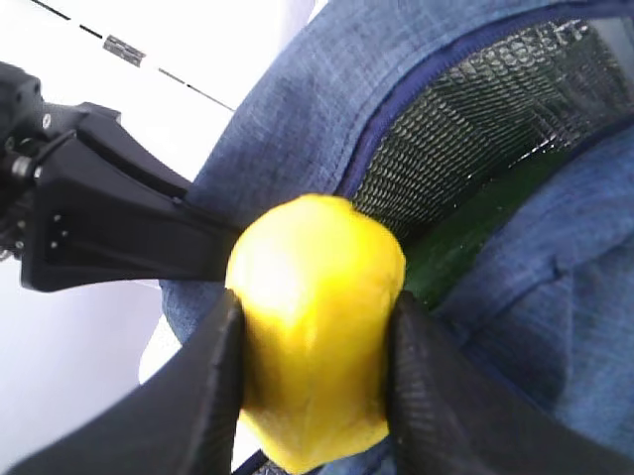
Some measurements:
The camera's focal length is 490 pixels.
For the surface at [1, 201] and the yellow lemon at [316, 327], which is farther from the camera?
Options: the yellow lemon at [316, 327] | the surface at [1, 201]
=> the surface at [1, 201]
